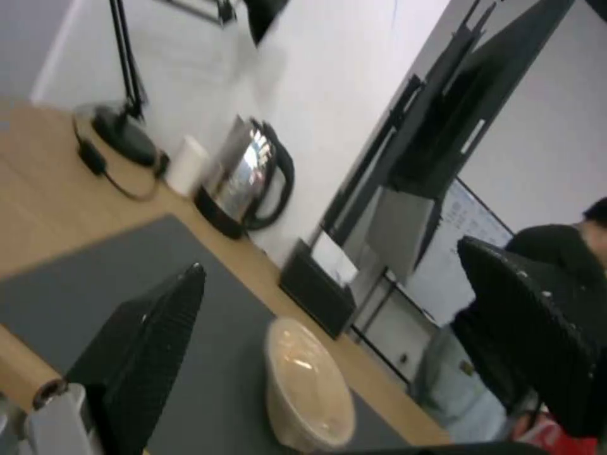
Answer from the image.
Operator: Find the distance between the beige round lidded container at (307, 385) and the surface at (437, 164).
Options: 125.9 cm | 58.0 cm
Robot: 58.0 cm
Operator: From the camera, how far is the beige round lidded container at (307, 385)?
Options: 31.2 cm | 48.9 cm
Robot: 48.9 cm
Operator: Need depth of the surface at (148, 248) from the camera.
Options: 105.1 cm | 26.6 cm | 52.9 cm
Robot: 52.9 cm
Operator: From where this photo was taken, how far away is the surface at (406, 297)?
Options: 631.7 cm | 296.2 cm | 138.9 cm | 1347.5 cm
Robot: 296.2 cm
